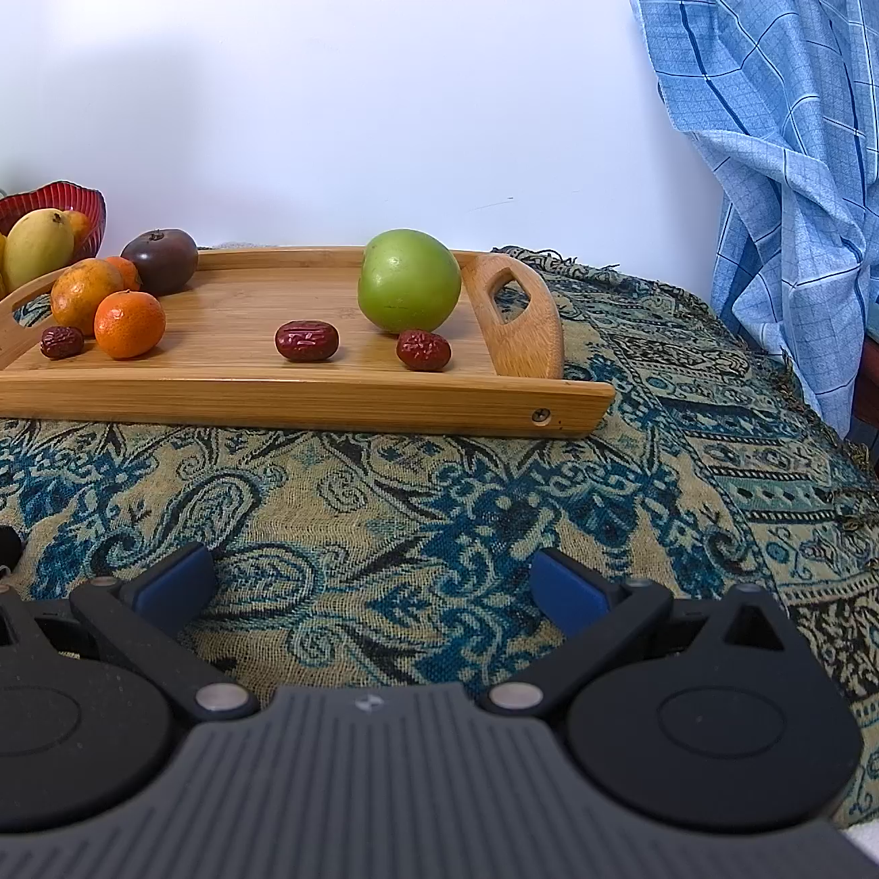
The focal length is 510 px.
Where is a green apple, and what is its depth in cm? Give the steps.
Position in the image: (409, 282)
Edge pixels: (361, 273), (459, 292)
Size in the image = √((459 - 361)² + (292 - 273)²) = 100 px
Actual size ≈ 5.3 cm
Depth = focal length × actual size / size in the image = 510 × 5.3 / 100 = 27.0 cm
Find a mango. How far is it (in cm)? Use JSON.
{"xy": [40, 239], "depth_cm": 36.9}
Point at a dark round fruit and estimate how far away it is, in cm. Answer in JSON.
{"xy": [165, 254], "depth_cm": 34.7}
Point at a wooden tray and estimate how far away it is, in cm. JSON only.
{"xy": [480, 386], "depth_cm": 19.5}
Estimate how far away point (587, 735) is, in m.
0.047
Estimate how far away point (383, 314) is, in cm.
26.1
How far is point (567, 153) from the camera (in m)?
0.523
